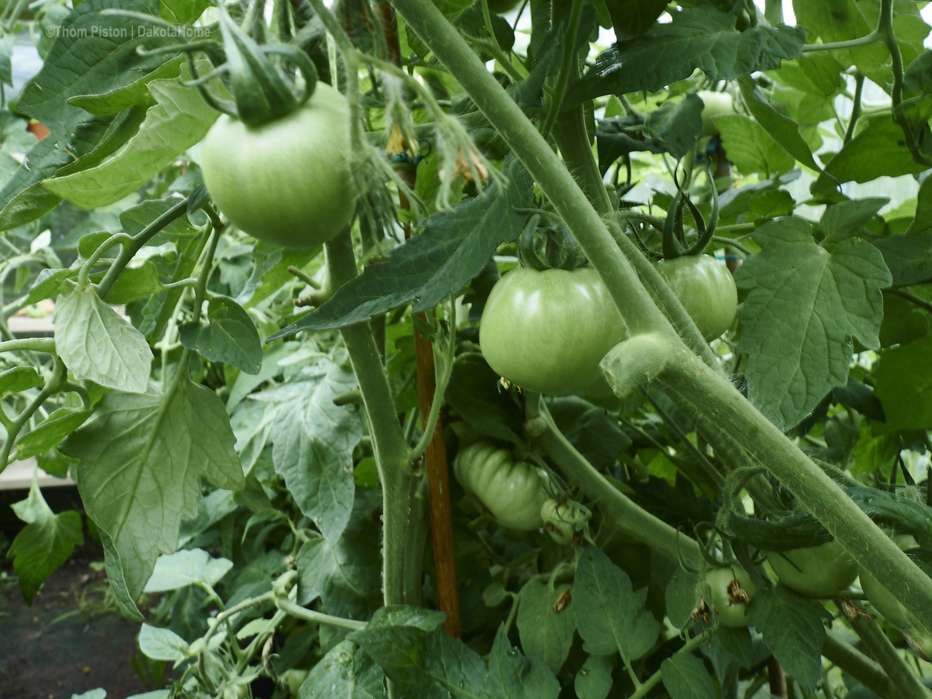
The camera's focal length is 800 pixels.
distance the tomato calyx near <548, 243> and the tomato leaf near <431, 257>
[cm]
8.8

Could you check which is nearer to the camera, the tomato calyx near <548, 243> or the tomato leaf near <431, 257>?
tomato leaf

